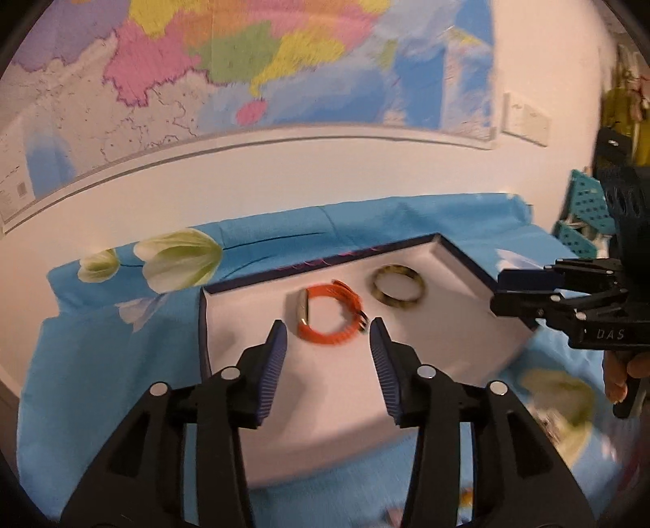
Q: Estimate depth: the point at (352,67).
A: roughly 9.3 in
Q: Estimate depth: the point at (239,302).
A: roughly 9.5 in
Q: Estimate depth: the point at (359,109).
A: roughly 10.8 in
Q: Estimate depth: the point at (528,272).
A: roughly 6.0 in
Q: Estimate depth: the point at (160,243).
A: roughly 10.6 in
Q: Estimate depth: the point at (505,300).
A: roughly 5.4 in
